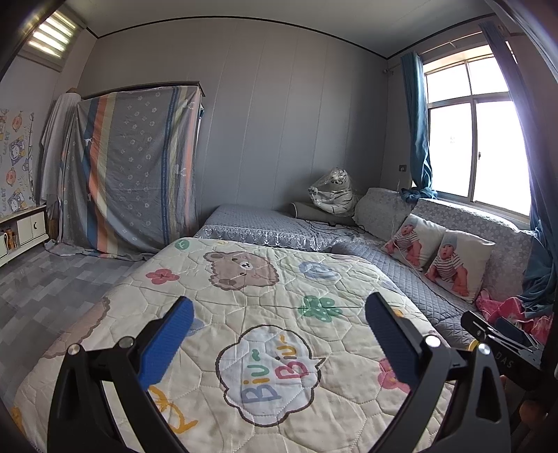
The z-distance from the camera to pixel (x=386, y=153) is 239 centimetres.
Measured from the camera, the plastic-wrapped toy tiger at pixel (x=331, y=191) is 222 centimetres away.
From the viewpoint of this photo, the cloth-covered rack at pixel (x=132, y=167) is 153 centimetres away.
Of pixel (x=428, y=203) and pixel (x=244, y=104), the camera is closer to pixel (x=428, y=203).
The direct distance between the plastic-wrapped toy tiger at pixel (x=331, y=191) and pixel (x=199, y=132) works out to 158 centimetres.
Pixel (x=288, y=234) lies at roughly 150 centimetres from the camera.
